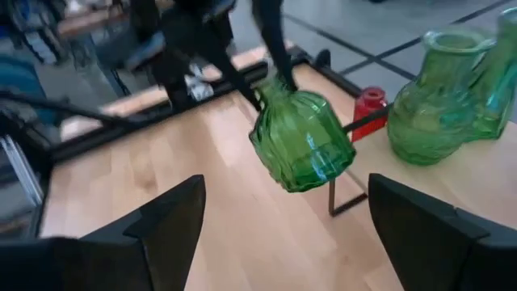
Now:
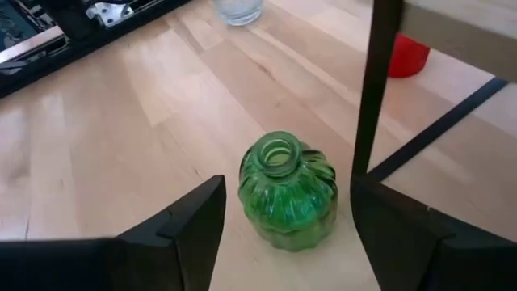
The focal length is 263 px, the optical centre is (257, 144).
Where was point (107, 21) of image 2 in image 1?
[196, 96]
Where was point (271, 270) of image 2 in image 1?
[288, 242]
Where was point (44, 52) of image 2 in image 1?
[157, 110]
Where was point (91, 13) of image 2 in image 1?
[188, 89]
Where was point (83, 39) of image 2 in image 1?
[182, 104]
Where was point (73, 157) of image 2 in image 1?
[182, 178]
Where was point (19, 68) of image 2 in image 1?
[143, 120]
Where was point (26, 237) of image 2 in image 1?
hidden
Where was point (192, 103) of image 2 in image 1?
[249, 155]
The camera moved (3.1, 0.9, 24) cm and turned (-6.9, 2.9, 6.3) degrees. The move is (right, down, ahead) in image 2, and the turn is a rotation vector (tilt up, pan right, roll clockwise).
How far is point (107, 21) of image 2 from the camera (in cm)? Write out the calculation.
Match in image 1: (196, 96)
Lens distortion: small
Corrected for the turn = (196, 96) rotated by (6.9, -2.9, -6.3) degrees = (173, 70)
Disparity in x = 173 - 107 = 66 px
Pixels from centre = 173 - 257 = -84 px
Depth = (focal length * move right - pixels from centre * move ahead) / disparity = (263 * 3.1 - (-84) * 24) / 66 = (815.3 - (-2016)) / 66 = 2831.3 / 66 = 42.9 cm
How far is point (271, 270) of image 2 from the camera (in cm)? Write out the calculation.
Match in image 1: (288, 242)
Lens distortion: small
Corrected for the turn = (288, 242) rotated by (6.9, -2.9, -6.3) degrees = (282, 204)
Disparity in y = 204 - 270 = -66 px
Pixels from centre = 204 - 144 = 60 px
Depth = (focal length * move down - pixels from centre * move ahead) / disparity = (263 * 0.9 - 60 * 24) / (-66) = (236.7 - 1440) / (-66) = -1203.3 / (-66) = 18.2 cm
